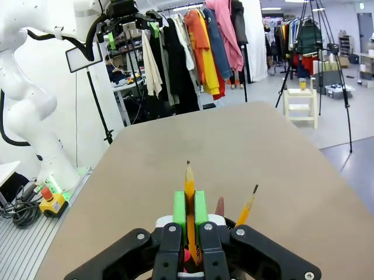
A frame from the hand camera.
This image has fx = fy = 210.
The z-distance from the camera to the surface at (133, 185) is 0.478 m.
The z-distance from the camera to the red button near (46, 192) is 0.603 m.
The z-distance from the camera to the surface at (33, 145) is 0.638 m.
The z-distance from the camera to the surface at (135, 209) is 0.403 m.
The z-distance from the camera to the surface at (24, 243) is 0.510 m.
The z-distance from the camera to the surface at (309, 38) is 3.309 m.
